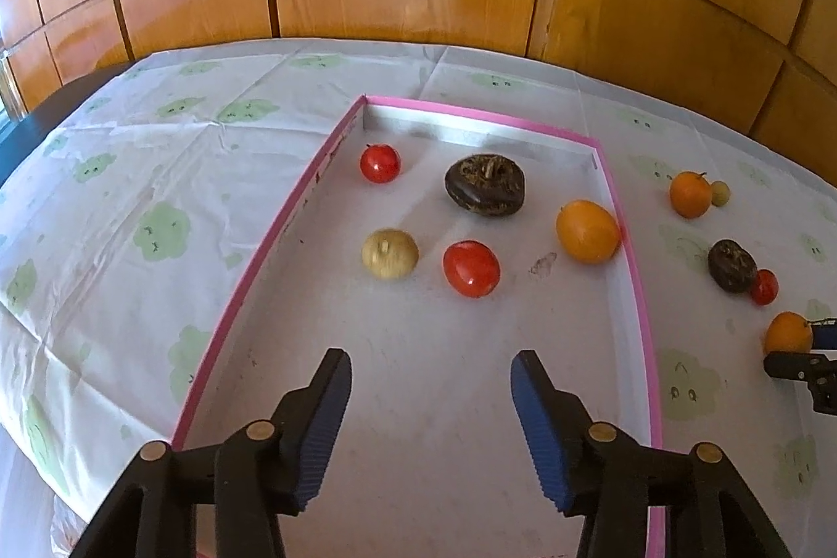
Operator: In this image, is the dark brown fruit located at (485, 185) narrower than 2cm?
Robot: No.
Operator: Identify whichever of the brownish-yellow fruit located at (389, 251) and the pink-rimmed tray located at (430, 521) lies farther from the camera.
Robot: The brownish-yellow fruit.
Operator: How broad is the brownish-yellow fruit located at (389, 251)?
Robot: 2.8cm.
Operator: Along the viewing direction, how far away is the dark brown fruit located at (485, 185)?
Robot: 21.8cm.
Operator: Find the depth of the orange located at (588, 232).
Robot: 19.7cm.
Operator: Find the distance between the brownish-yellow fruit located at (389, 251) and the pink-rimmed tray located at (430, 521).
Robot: 12.4cm.
